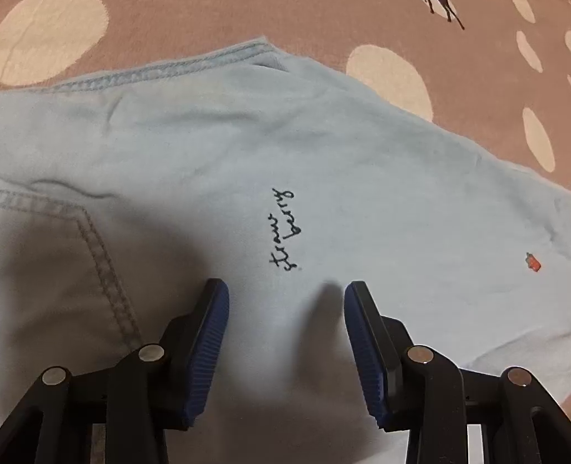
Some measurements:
Quick one: depth of the surface at (361, 430)? A rough figure will do. Don't use digits.
Answer:
five inches
Is the surface at (333, 399) in excess of 2.4 inches from the lens? Yes or no?
Answer:
yes
Quick one: depth of the surface at (296, 286)? A rough figure will do. Don't use digits.
Answer:
five inches
